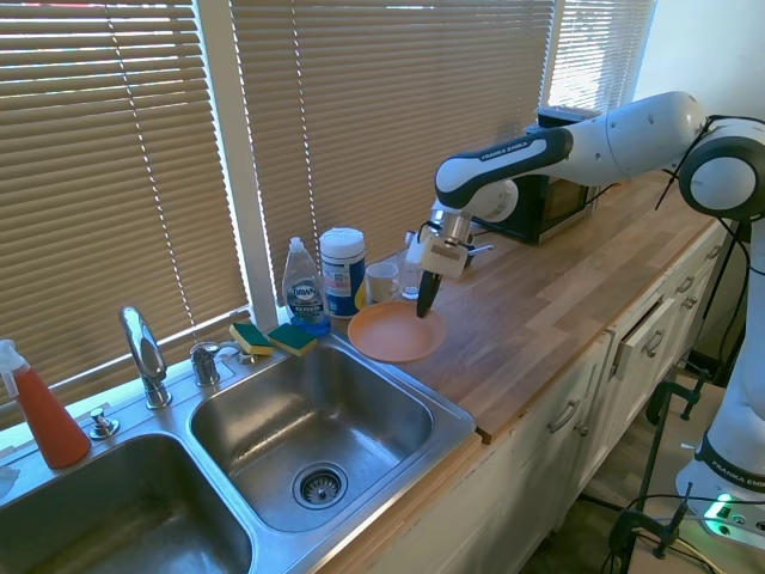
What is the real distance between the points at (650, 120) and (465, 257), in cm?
48.0
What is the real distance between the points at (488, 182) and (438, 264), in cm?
23.1
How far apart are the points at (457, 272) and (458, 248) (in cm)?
6.4
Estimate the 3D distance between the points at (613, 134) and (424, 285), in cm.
45.6
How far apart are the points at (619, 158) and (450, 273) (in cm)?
42.8
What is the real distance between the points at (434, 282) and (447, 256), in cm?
6.3
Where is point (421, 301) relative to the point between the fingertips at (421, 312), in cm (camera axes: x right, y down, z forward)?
-0.1, -2.4, -1.1
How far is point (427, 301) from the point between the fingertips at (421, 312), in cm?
3.1
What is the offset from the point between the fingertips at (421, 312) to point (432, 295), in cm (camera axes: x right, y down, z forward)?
2.3, -3.6, -0.6
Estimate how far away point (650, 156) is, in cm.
70.5
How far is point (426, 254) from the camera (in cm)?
95.6
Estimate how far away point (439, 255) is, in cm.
100.0
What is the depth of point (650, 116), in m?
0.687
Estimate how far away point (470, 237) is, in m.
1.059
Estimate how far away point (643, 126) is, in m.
0.692
